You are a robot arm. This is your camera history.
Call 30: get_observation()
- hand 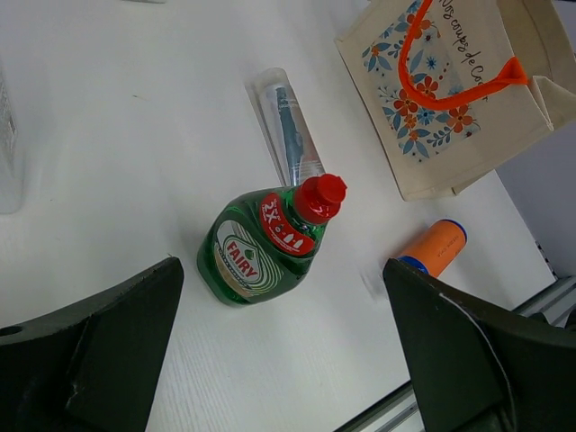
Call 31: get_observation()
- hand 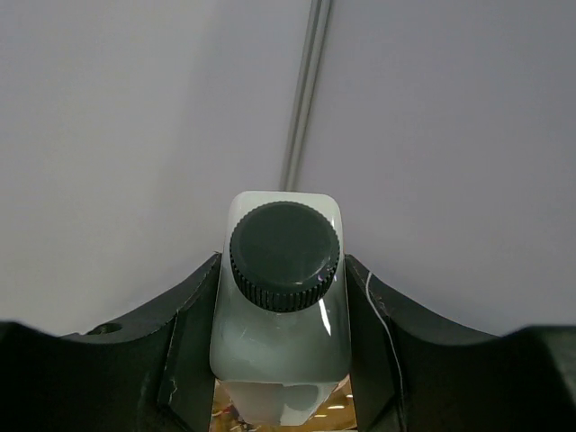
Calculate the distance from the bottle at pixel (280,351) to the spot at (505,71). 56.1 cm
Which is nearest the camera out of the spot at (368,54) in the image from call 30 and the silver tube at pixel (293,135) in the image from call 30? the silver tube at pixel (293,135) in the image from call 30
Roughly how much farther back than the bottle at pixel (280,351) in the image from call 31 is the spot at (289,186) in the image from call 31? 70.9 cm
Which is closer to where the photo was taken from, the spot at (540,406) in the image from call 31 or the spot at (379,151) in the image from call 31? the spot at (540,406) in the image from call 31
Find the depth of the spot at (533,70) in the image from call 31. 47.9 cm
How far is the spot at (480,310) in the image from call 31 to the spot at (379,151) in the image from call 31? 36.3 cm
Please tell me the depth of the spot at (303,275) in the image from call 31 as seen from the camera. 9.9 cm
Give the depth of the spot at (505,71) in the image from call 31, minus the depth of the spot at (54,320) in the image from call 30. 41.7 cm
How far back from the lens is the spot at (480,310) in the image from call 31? 66.7 cm
